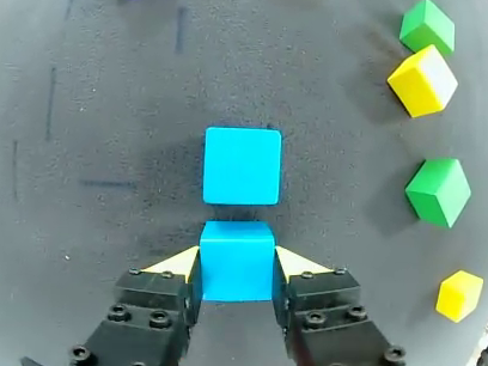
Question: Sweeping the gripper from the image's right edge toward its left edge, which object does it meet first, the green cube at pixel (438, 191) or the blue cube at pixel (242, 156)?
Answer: The green cube.

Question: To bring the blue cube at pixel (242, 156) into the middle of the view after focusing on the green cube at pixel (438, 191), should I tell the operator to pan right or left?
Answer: Left.

